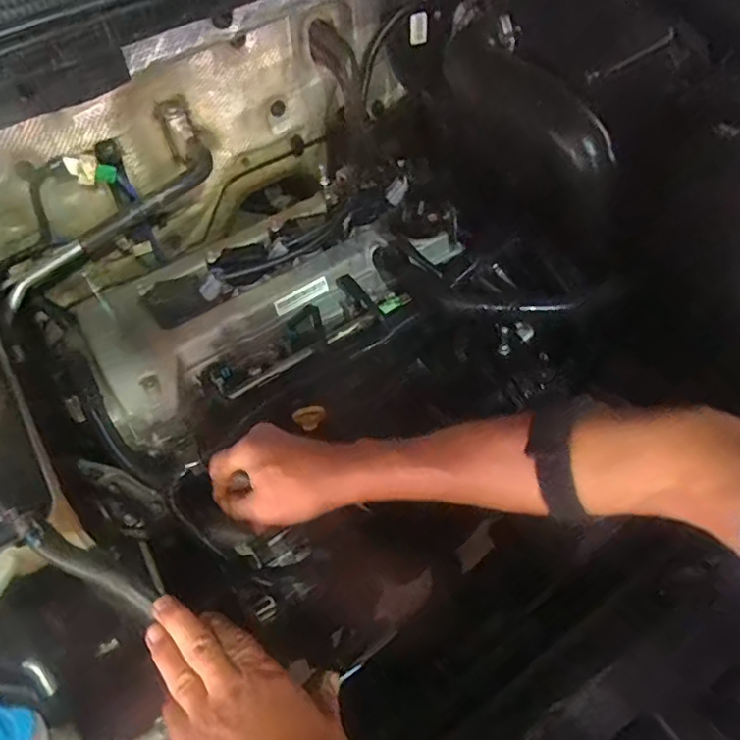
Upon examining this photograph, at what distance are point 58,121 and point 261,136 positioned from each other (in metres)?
0.29

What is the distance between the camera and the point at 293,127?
0.91m

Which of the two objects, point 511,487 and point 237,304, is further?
point 237,304

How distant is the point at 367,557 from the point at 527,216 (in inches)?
18.10

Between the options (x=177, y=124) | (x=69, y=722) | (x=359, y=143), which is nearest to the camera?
(x=69, y=722)

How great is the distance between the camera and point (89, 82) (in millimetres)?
588

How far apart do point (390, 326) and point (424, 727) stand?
42.9 cm

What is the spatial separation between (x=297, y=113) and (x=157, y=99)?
0.712ft

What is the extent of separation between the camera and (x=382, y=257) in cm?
66.1

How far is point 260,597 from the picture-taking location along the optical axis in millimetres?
561

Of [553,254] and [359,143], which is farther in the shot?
[359,143]

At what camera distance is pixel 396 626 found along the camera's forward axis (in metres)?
0.60

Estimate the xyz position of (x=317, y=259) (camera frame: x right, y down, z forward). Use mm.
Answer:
(-64, -134, 666)

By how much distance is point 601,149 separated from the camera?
59.4cm

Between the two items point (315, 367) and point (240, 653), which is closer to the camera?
point (240, 653)

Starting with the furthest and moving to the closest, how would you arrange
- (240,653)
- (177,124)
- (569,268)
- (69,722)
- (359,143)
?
(359,143), (177,124), (569,268), (69,722), (240,653)

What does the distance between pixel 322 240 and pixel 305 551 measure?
0.36 m

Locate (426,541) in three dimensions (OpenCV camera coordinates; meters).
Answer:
(0.063, 0.190, 0.609)

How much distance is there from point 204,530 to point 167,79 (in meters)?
0.60

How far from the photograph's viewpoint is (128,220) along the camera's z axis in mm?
761

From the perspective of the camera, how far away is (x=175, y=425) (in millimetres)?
571

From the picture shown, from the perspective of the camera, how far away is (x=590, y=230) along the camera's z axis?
2.067 ft

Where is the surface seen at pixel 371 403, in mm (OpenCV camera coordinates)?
(2, 38, 612)
